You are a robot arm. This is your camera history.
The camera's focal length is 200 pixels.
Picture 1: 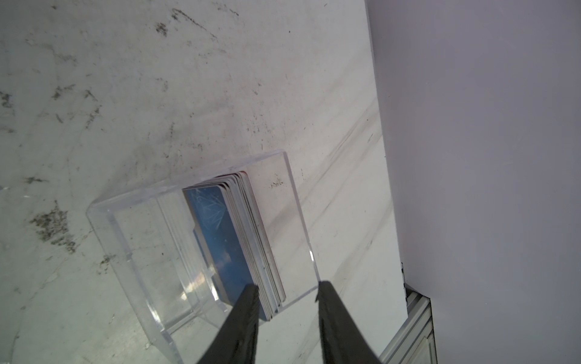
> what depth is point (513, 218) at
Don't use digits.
Two hundred eighty-one millimetres.
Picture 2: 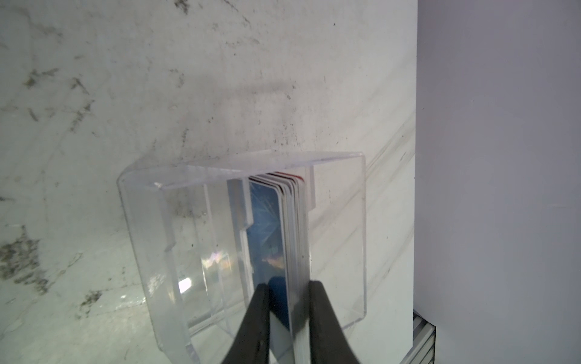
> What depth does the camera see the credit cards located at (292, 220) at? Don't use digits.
Seventy-six millimetres.
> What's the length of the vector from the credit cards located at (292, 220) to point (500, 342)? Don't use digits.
Four hundred sixty-three millimetres.
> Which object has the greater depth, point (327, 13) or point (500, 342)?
Point (500, 342).
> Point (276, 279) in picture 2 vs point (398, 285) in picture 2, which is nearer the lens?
Point (276, 279) in picture 2.
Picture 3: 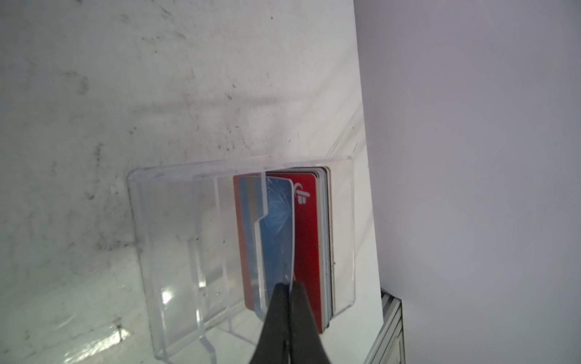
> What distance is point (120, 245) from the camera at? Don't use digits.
One hundred eight millimetres.
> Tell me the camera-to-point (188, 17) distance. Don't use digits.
One hundred twenty-three millimetres.
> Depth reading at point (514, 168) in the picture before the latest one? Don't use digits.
Two hundred fifty-six millimetres.
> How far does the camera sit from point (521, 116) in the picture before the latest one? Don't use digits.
Two hundred forty-one millimetres.
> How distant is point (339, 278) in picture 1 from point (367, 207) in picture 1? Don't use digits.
Ninety-nine millimetres.
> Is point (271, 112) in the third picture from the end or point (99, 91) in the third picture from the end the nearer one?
Point (99, 91) in the third picture from the end.
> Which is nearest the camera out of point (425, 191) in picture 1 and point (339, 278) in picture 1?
Point (339, 278) in picture 1.
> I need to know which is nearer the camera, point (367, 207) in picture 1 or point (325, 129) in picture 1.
Point (325, 129) in picture 1.
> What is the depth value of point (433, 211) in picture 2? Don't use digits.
Three hundred thirty-nine millimetres.
